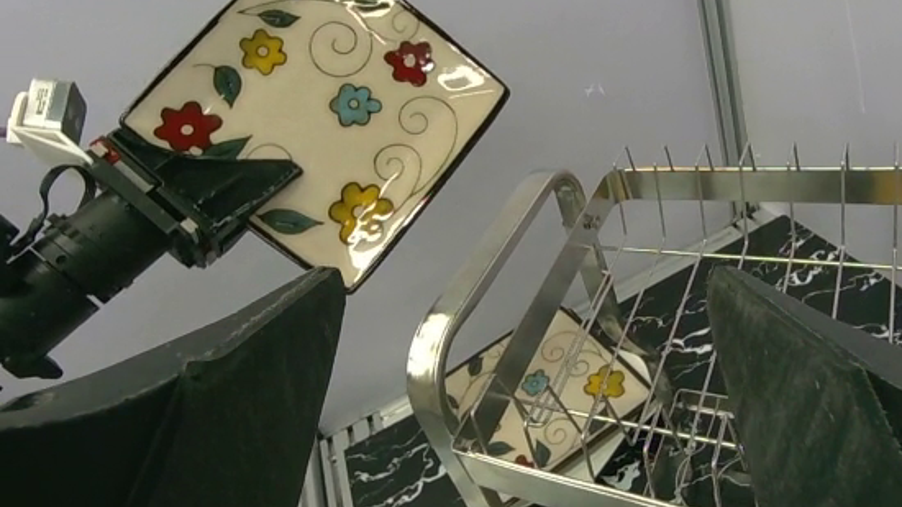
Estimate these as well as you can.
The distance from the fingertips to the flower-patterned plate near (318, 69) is 41 cm.
